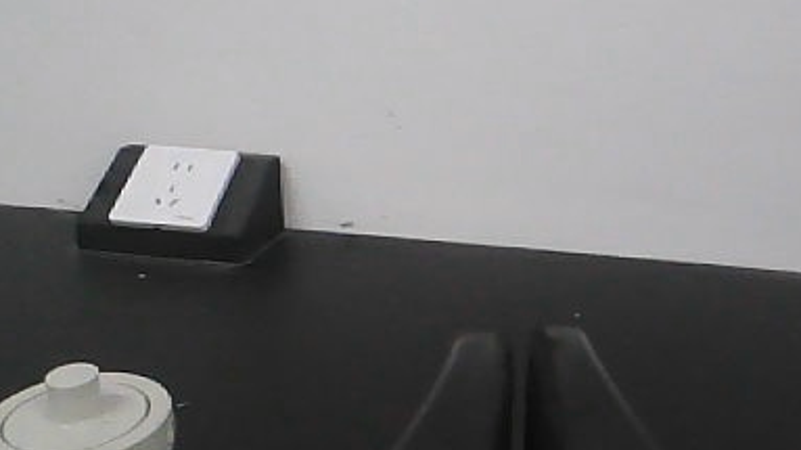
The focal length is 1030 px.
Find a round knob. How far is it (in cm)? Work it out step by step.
Location: (74, 381)
Endpoints: (70, 365), (77, 419)
Apparent span = √((77 - 70)² + (419 - 365)²) = 54 px
Actual span ≈ 2.5 cm
Distance = focal length · actual span / apparent span = 1030 · 2.5 / 54 = 47.7 cm
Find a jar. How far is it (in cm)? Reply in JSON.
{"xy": [80, 444], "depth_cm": 44.3}
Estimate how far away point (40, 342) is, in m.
0.710
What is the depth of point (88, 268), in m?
0.834
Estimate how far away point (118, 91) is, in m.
0.932
